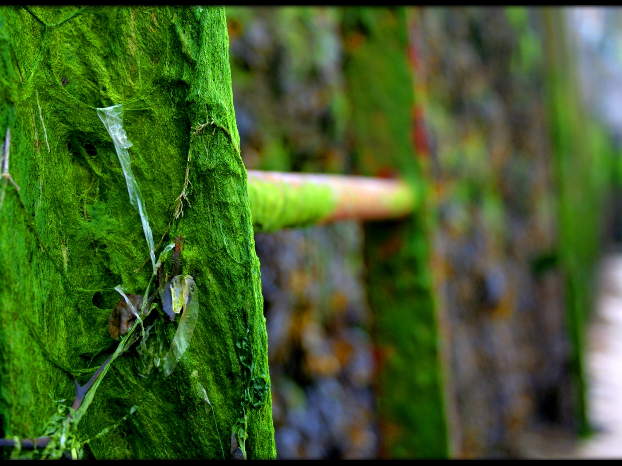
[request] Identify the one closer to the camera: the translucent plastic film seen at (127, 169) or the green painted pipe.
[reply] the translucent plastic film
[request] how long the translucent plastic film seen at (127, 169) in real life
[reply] 106 millimeters
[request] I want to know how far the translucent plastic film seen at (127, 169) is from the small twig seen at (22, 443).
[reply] 172 millimeters
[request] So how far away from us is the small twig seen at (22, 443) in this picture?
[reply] 412 millimeters
